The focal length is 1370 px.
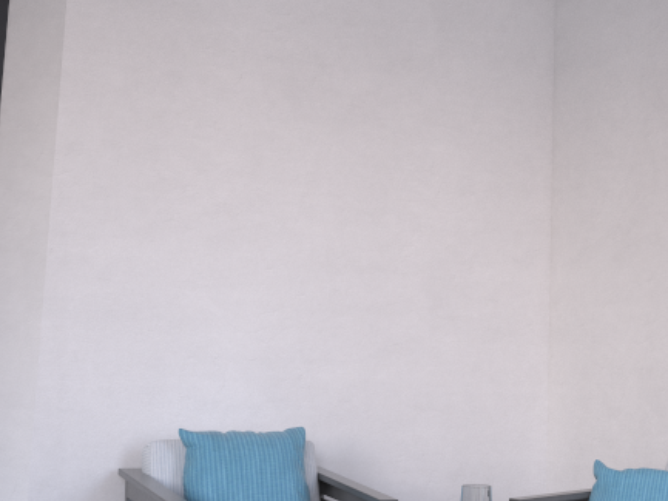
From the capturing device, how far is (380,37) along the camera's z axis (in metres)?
5.98

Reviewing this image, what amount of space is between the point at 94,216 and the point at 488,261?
1.78m

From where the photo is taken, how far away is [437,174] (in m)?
6.06

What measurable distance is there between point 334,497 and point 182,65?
5.93 ft

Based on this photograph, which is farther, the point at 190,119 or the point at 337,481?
the point at 190,119

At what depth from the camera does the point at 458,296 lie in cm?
608

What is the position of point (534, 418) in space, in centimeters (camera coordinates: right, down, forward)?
(91, 76, 621)

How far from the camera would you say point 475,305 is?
20.1ft

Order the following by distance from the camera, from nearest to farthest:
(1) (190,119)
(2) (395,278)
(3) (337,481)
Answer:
(3) (337,481) < (1) (190,119) < (2) (395,278)

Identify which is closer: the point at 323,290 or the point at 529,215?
the point at 323,290

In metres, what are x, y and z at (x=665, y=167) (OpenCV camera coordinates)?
(1.38, -0.34, 5.58)

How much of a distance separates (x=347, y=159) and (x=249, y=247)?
23.2 inches

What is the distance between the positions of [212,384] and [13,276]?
2.86 feet

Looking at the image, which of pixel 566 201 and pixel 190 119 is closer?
pixel 190 119

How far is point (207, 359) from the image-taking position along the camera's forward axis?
5.56m

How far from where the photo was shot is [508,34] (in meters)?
6.28

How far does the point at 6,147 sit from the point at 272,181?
3.43 ft

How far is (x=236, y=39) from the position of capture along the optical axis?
5.69m

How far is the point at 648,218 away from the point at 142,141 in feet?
6.88

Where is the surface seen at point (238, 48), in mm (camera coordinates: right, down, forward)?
(-394, -836, 5687)

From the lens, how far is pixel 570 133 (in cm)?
622

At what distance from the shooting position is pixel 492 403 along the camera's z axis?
6121 millimetres

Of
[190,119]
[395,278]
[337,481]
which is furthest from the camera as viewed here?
[395,278]
